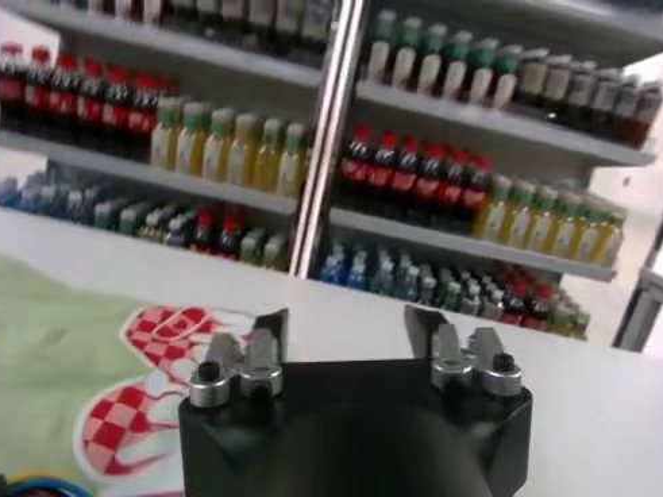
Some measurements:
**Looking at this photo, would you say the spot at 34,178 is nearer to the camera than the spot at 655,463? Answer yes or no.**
no

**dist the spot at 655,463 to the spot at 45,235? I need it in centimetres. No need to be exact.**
around 55 cm

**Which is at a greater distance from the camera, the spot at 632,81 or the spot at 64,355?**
the spot at 632,81

